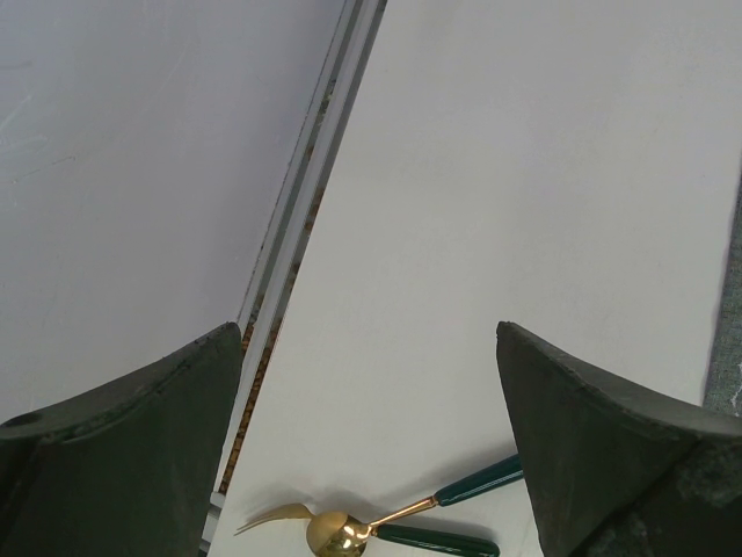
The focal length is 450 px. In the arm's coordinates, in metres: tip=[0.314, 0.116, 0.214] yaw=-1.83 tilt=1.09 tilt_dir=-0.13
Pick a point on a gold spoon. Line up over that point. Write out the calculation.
Gold spoon: at (337, 537)
Spot straight below the gripper: (439, 354)
Error right in the picture ≈ -0.077 m
Error up in the picture ≈ -0.129 m
Picture right, in the arm's axes = (cos(yaw), sin(yaw)) = (cos(-1.83), sin(-1.83)) = (-0.256, -0.967)
Picture up, in the arm's axes = (-sin(yaw), cos(yaw)) = (0.967, -0.256)
Move = error right · picture right + error up · picture up = -0.077 · (-0.256, -0.967) + (-0.129) · (0.967, -0.256) = (-0.105, 0.107) m
New position = tip + move = (0.314, 0.116) + (-0.105, 0.107) = (0.209, 0.223) m
Distance to move = √((-0.105)² + 0.107²) = 0.150 m
Lined up to begin with (within 0.02 m)? 0.150 ≥ 0.02, so no
